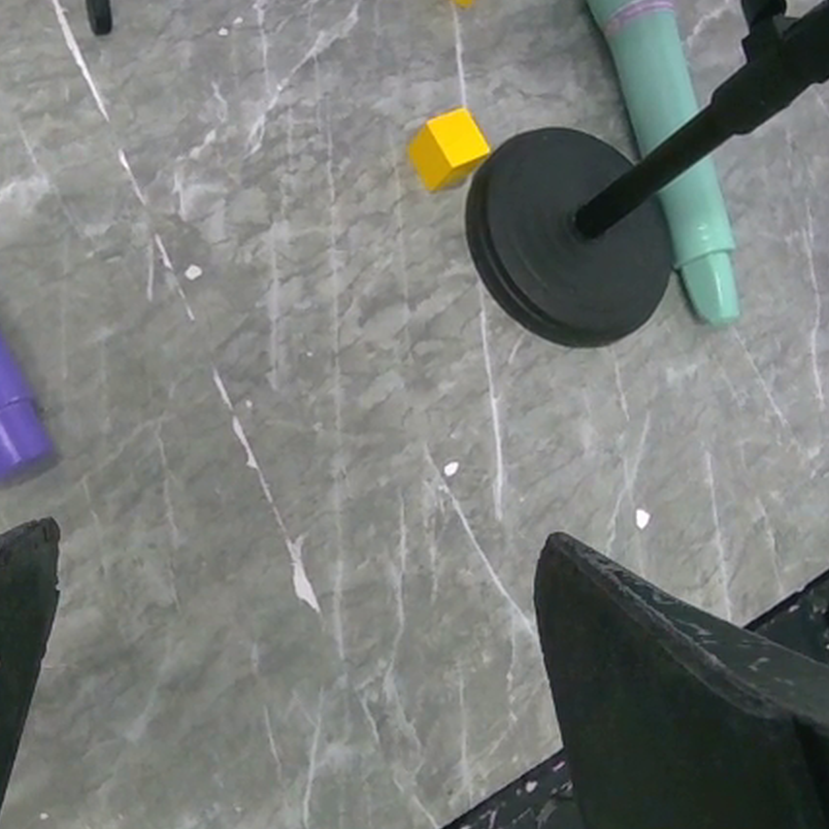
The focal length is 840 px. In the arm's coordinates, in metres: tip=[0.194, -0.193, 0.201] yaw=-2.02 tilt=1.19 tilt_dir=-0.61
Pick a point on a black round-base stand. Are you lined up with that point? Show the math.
Black round-base stand: pixel (581, 284)
Where the gripper would land if it went straight down: (131, 610)
Gap right in the image: about 0.199 m
Gap up in the image: about 0.160 m
Image right, in the arm's axes = (cos(yaw), sin(yaw)) = (cos(-2.02), sin(-2.02)) = (-0.434, -0.901)
Image up, in the arm's axes = (-sin(yaw), cos(yaw)) = (0.901, -0.434)
Move = gap right * image right + gap up * image up = 0.199 * (-0.434, -0.901) + 0.160 * (0.901, -0.434) = (0.058, -0.249) m
Target = tip + move = (0.194, -0.193) + (0.058, -0.249) = (0.252, -0.442) m
Length of the move = sqrt(0.058^2 + (-0.249)^2) = 0.256 m
Lined up (within 0.02 m)? 0.256 >= 0.02, so no
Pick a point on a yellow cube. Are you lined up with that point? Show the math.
Yellow cube: pixel (449, 148)
Where the gripper would land if it went straight down: (131, 610)
Gap right in the image: about 0.125 m
Gap up in the image: about 0.211 m
Image right, in the arm's axes = (cos(yaw), sin(yaw)) = (cos(-2.02), sin(-2.02)) = (-0.434, -0.901)
Image up, in the arm's axes = (-sin(yaw), cos(yaw)) = (0.901, -0.434)
Move = gap right * image right + gap up * image up = 0.125 * (-0.434, -0.901) + 0.211 * (0.901, -0.434) = (0.136, -0.204) m
Target = tip + move = (0.194, -0.193) + (0.136, -0.204) = (0.330, -0.397) m
Length of the move = sqrt(0.136^2 + (-0.204)^2) = 0.245 m
Lined up (within 0.02 m)? 0.245 >= 0.02, so no
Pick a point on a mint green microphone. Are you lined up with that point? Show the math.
Mint green microphone: pixel (643, 55)
Where the gripper would land if it went straight down: (131, 610)
Gap right in the image: about 0.238 m
Gap up in the image: about 0.291 m
Image right, in the arm's axes = (cos(yaw), sin(yaw)) = (cos(-2.02), sin(-2.02)) = (-0.434, -0.901)
Image up, in the arm's axes = (-sin(yaw), cos(yaw)) = (0.901, -0.434)
Move = gap right * image right + gap up * image up = 0.238 * (-0.434, -0.901) + 0.291 * (0.901, -0.434) = (0.159, -0.341) m
Target = tip + move = (0.194, -0.193) + (0.159, -0.341) = (0.353, -0.534) m
Length of the move = sqrt(0.159^2 + (-0.341)^2) = 0.376 m
Lined up (within 0.02 m)? 0.376 >= 0.02, so no
